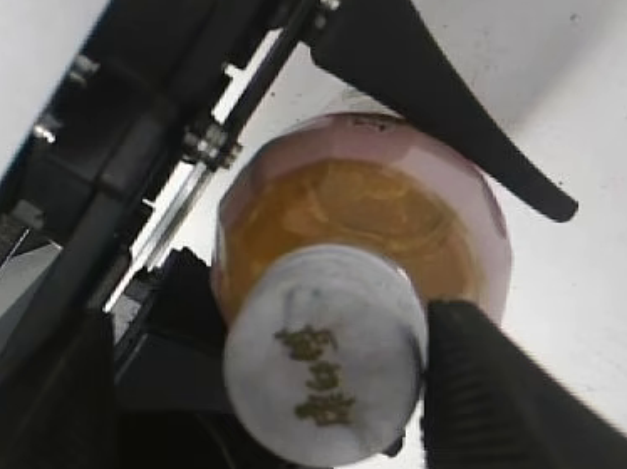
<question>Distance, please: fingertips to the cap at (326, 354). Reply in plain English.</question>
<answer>Straight-line range from the fingertips to the cap at (326, 354): 8 millimetres.</answer>
